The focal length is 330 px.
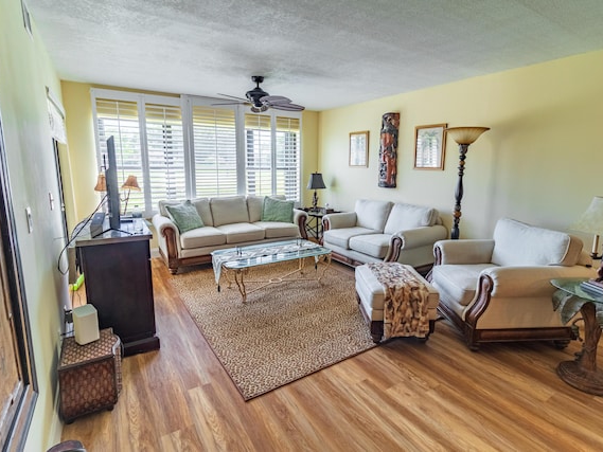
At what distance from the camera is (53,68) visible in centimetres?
363

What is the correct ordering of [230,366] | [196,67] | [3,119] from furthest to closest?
[196,67]
[230,366]
[3,119]

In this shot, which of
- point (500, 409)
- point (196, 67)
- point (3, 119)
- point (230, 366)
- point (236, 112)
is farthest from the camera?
point (236, 112)

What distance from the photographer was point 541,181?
326 centimetres

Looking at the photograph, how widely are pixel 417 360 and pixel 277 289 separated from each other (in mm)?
1811

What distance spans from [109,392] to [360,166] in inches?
178

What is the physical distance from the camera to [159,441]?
177 cm

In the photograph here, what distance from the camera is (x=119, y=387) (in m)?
2.10

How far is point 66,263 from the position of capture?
9.64 ft

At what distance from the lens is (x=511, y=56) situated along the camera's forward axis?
9.76 ft

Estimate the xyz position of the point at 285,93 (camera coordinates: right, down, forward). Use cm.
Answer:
(-22, -186, 469)

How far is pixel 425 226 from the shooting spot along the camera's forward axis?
164 inches

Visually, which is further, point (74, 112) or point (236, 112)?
point (236, 112)

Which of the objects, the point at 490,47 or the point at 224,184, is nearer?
the point at 490,47

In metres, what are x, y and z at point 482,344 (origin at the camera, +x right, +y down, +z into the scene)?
(1.45, 0.95, 2.61)

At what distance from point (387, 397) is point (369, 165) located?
3863 millimetres

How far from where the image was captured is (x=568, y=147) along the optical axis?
3.03m

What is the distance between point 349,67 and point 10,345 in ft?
11.1

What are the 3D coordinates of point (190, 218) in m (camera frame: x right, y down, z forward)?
(-1.56, -0.10, 4.75)

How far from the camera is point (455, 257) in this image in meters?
3.24

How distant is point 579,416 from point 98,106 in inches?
224

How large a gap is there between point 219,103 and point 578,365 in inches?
207

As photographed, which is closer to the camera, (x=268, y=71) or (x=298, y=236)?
(x=268, y=71)
